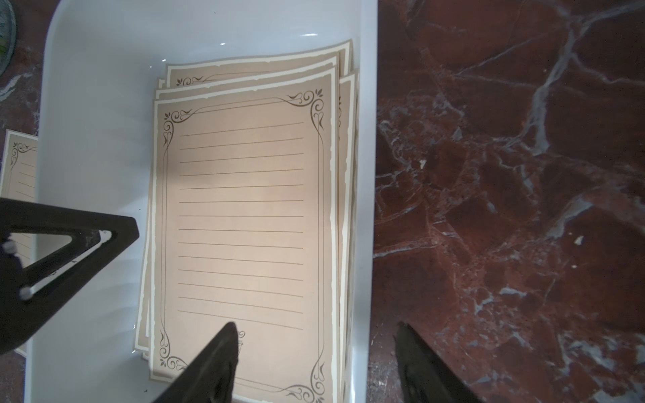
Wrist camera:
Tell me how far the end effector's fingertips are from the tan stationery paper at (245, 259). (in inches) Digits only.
4.7
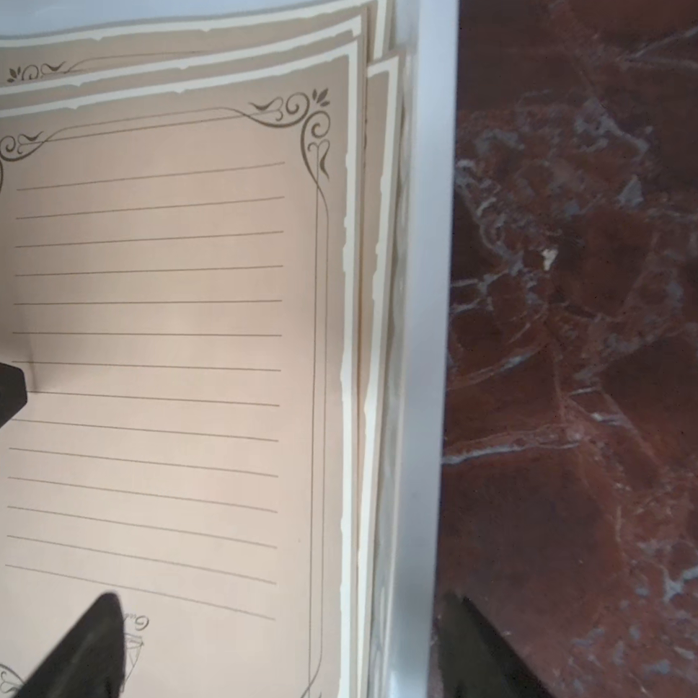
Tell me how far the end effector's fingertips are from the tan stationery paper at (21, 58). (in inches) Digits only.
9.4
